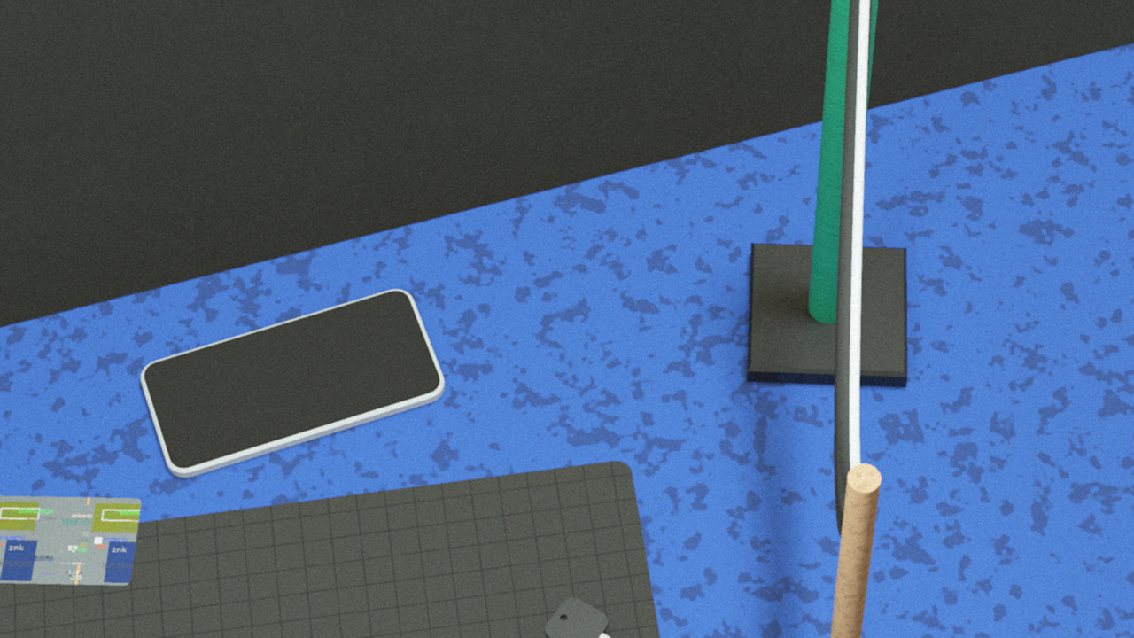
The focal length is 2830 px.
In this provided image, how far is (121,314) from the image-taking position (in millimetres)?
1623

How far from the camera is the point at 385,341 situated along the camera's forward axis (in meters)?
1.598

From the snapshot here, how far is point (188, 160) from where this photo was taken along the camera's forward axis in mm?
1934

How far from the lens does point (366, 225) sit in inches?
80.79

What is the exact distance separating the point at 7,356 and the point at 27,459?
71 mm

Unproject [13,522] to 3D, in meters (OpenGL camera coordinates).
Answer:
(-0.302, -0.111, -1.547)

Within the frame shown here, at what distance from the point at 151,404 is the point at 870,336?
1.322ft

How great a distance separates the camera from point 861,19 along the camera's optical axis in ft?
4.140

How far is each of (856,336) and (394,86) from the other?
75.3 centimetres

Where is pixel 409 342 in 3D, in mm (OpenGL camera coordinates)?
(-89, -13, -1597)

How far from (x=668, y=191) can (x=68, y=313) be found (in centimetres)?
35.5

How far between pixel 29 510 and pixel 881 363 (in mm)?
476

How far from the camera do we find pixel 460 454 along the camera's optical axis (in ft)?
5.135

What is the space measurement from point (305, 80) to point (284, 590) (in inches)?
19.23

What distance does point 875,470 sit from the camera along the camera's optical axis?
112.1cm

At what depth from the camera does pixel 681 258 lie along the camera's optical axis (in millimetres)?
1634

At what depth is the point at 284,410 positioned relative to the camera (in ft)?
5.165

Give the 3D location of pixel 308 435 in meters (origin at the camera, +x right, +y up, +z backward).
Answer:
(-0.143, -0.064, -1.567)

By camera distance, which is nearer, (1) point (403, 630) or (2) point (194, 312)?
(1) point (403, 630)

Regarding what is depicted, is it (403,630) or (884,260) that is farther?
(884,260)
